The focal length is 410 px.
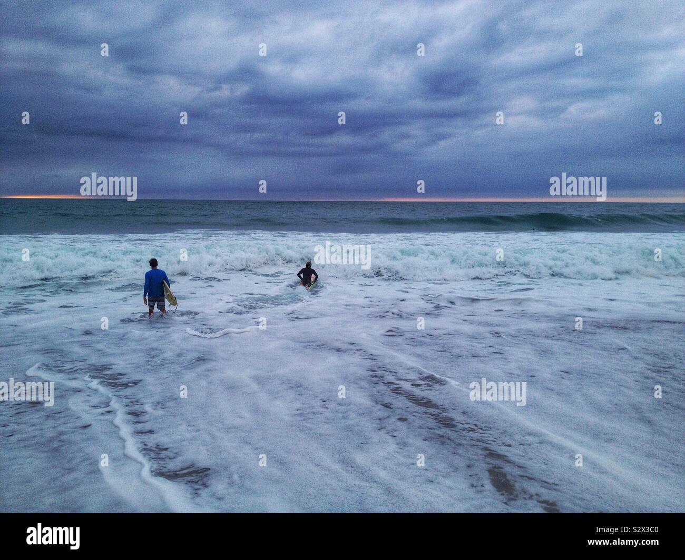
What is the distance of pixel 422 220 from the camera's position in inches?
1614

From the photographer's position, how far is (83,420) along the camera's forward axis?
5234 mm

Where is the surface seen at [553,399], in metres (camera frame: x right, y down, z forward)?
(3.01, 1.70, 5.87)

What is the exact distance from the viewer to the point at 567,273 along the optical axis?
1703 cm

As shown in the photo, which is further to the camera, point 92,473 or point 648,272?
point 648,272

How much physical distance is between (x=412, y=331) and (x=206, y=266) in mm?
11640

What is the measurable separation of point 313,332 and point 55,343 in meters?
5.23

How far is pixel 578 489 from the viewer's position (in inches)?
153

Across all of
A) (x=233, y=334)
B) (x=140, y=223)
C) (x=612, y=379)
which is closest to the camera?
(x=612, y=379)

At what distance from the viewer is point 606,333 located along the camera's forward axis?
29.0 feet

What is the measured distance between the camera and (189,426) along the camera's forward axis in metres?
5.08

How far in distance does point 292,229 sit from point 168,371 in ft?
92.6

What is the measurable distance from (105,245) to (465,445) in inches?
887

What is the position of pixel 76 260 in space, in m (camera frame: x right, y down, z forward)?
(-11.21, -0.81, 17.28)

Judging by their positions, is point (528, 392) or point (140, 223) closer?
point (528, 392)

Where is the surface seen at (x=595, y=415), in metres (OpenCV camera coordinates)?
(3.33, 1.79, 5.41)

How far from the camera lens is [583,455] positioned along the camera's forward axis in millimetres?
4457

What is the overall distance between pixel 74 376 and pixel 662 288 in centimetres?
1708

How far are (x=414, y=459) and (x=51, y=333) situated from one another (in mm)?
8444

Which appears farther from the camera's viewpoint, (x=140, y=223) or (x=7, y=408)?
(x=140, y=223)

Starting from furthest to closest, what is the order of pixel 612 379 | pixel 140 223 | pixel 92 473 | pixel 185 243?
pixel 140 223
pixel 185 243
pixel 612 379
pixel 92 473

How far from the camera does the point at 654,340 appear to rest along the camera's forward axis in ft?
27.5

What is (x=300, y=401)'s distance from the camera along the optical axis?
582 cm
